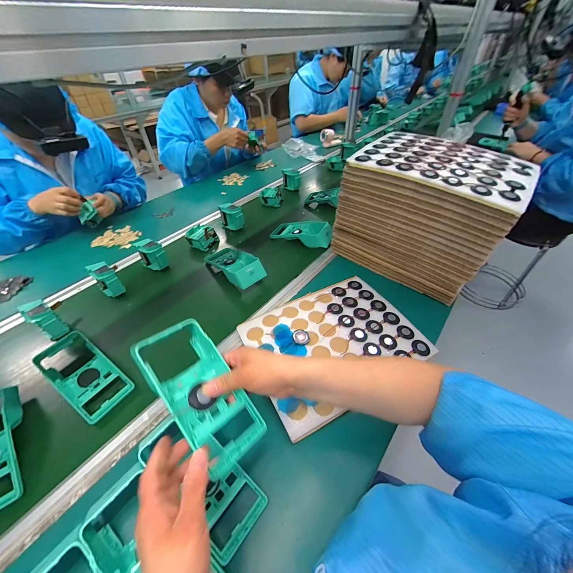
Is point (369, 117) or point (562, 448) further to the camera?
point (369, 117)

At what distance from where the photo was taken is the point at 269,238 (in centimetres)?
79.5

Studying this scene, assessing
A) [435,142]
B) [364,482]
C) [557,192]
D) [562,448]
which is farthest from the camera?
[557,192]

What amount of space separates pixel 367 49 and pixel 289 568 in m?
1.586

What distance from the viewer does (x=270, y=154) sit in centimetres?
134.4

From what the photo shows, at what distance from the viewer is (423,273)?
1.871 feet

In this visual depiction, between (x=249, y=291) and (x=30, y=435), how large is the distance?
457 mm

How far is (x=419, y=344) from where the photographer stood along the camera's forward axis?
49.3 centimetres

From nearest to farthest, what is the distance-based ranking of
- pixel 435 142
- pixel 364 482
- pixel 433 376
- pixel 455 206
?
1. pixel 433 376
2. pixel 364 482
3. pixel 455 206
4. pixel 435 142

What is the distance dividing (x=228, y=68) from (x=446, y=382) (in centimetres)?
116.6

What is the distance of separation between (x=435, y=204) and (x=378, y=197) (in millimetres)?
108

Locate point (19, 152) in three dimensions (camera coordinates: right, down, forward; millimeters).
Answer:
(-754, -379, 720)

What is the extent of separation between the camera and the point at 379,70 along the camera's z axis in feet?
6.307

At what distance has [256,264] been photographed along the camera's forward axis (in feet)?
2.067

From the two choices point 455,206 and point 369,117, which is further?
point 369,117

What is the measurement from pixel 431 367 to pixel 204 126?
124.3 cm

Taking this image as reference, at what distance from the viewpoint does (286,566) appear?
0.316m

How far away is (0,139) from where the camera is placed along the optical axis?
0.688 meters

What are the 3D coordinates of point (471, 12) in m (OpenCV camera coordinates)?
(0.577, -0.856, 0.796)

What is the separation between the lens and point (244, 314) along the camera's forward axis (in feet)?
1.903

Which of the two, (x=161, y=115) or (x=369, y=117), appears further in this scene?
(x=369, y=117)

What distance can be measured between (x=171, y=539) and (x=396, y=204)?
0.576m

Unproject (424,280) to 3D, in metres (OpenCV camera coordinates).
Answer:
(0.313, -0.014, 0.581)
